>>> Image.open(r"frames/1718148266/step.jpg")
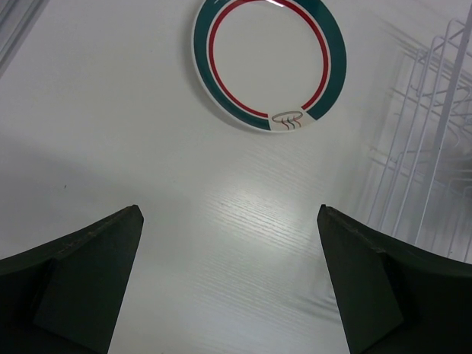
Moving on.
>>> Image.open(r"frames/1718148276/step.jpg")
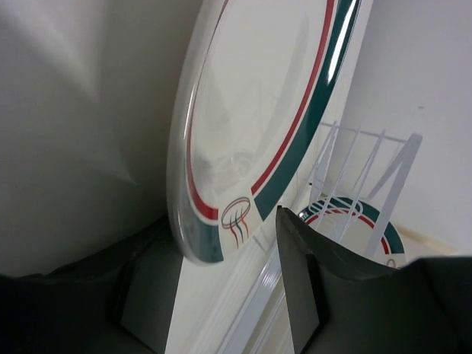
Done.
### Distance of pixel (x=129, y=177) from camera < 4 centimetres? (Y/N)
N

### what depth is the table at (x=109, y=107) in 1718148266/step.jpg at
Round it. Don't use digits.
thirty-three centimetres

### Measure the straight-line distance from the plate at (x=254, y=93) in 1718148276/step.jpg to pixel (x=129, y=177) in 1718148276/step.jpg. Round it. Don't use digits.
eight centimetres

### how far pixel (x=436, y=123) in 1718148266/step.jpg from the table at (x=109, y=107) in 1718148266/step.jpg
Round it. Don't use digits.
forty-five centimetres

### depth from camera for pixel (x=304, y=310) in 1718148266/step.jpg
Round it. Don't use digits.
thirty-six centimetres

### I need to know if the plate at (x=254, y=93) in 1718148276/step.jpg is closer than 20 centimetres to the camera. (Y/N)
Y

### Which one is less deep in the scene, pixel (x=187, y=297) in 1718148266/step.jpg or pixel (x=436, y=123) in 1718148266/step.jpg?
pixel (x=187, y=297) in 1718148266/step.jpg

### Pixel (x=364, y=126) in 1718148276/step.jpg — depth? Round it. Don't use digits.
seventy-one centimetres

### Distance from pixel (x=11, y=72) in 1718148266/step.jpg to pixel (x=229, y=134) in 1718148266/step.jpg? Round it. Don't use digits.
twenty-four centimetres

